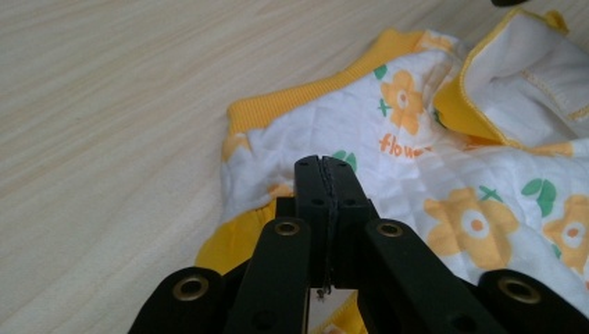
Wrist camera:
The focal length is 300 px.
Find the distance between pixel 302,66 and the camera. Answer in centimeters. 17.8 cm
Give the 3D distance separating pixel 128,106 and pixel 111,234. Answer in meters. 0.067 m
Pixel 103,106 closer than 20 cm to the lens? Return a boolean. true
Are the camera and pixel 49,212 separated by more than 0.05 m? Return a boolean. true
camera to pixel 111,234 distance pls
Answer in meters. 0.128 m
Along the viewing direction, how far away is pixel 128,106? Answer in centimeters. 15.6 cm
